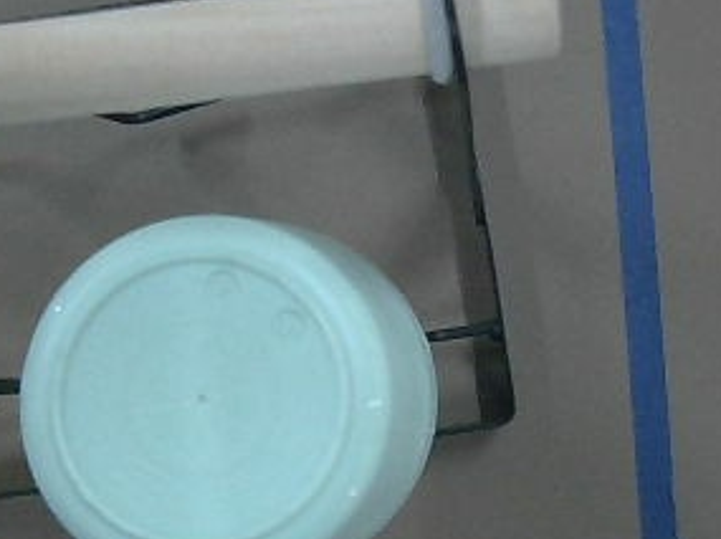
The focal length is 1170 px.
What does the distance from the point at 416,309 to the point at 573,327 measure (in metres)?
0.044

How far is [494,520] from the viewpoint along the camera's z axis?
32.6 centimetres

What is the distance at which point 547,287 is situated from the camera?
0.330 m

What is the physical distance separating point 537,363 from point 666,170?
0.066m

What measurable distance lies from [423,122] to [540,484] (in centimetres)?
10.8

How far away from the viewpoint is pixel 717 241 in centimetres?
32.6

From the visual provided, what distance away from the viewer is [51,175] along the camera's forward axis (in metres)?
0.346

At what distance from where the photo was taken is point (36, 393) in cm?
18.1

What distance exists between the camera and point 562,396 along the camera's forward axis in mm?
327

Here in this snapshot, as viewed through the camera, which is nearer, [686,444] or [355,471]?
[355,471]

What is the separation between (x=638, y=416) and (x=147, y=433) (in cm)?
18.3

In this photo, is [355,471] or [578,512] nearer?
[355,471]

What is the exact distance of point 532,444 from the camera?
327mm

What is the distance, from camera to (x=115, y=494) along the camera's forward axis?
0.178 m

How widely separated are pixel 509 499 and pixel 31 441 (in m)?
0.176

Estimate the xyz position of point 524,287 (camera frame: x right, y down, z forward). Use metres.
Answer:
(0.047, 0.005, 0.331)

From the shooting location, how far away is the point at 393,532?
1.077ft

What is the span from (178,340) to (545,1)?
0.074 metres

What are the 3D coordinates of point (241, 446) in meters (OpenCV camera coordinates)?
(-0.018, 0.027, 0.179)

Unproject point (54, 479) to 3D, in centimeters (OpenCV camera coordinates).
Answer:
(-4.6, 3.2, 18.0)

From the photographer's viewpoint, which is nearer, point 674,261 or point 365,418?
point 365,418
